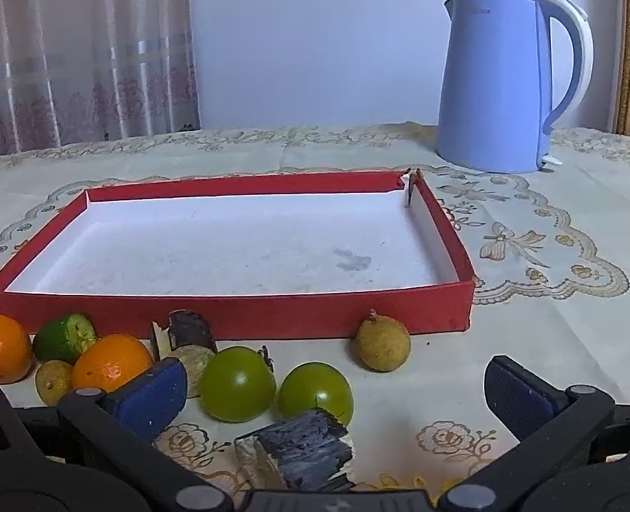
Operator: Give the depth of the point at (203, 10) relative to the camera.
Robot: 1.261 m
Operator: I want to know how far the point at (289, 477) is from the camera.
Robot: 0.141 m
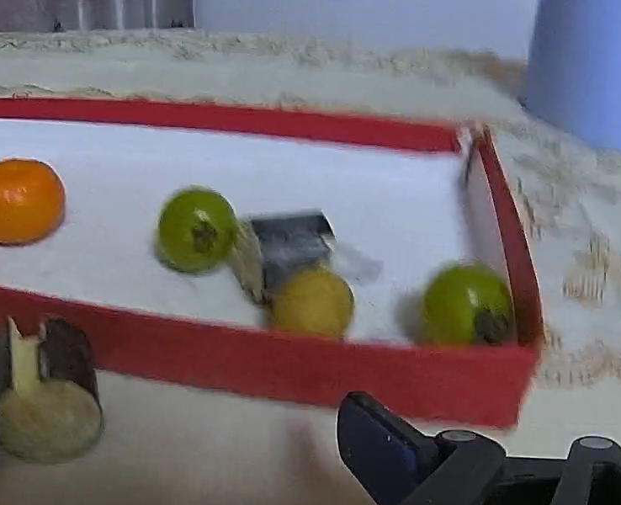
Operator: Give the depth of the point at (179, 337) relative to the camera.
Robot: 0.191 m
Operator: I want to know how far the point at (280, 172) is from the camera.
Robot: 0.348 m
